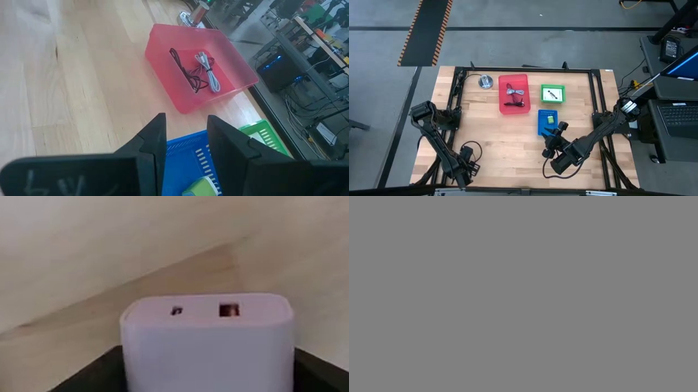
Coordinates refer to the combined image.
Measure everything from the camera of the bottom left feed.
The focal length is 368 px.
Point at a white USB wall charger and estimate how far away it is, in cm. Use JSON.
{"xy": [210, 388], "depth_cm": 8.7}
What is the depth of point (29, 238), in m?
0.110
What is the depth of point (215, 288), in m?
0.105
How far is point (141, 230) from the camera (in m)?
0.104
